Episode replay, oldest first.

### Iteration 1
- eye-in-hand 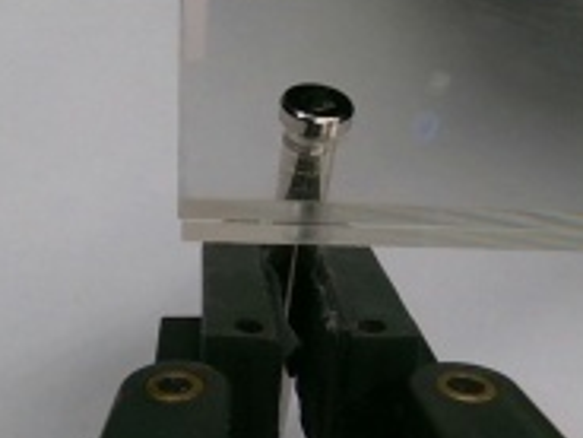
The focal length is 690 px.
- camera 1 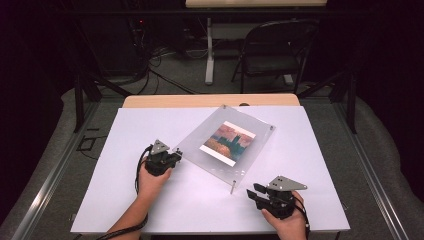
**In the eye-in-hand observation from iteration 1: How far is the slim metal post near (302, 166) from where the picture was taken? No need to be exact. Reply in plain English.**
Seen from the camera, the slim metal post near (302, 166) lies at a depth of 10 cm.

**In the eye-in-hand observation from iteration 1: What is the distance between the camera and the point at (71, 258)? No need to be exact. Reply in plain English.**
The range from the camera to the point at (71, 258) is 14 cm.


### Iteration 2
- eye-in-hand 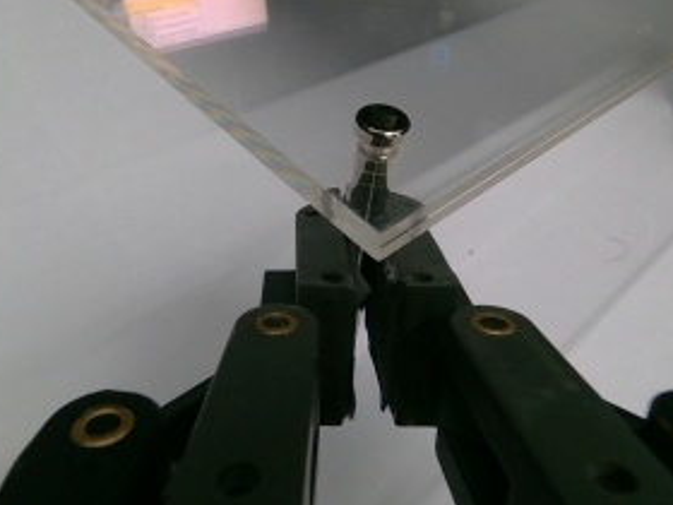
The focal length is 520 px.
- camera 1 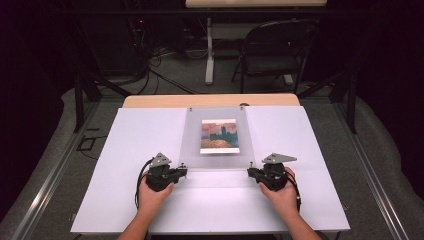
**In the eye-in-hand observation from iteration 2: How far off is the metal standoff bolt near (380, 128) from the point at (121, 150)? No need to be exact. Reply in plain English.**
Straight-line distance, the point at (121, 150) to the metal standoff bolt near (380, 128): 9 cm.

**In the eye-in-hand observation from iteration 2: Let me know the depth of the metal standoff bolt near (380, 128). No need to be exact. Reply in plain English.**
The metal standoff bolt near (380, 128) lies at roughly 9 cm from the camera.

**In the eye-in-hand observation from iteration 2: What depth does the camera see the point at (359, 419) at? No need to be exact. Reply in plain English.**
The estimated depth of the point at (359, 419) from the camera is 13 cm.

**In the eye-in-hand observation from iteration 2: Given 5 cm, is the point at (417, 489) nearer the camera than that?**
No

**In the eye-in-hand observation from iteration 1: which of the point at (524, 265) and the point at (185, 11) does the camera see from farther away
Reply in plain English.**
Given the point at (524, 265) and the point at (185, 11), the farther one from the lens is the point at (185, 11).

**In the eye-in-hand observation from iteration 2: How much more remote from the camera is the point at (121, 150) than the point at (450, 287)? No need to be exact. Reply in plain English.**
The range offset of the point at (121, 150) beyond the point at (450, 287) is 7 cm.

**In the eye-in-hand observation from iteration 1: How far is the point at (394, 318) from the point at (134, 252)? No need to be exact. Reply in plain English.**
As the crow flies, the point at (394, 318) to the point at (134, 252) is 8 cm.

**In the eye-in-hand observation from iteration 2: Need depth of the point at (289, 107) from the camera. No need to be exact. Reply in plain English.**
Relative to the camera, the point at (289, 107) sits at a depth of 18 cm.

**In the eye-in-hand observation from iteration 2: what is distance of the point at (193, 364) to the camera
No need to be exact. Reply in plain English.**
Along the camera's viewing axis, the point at (193, 364) is 12 cm out.

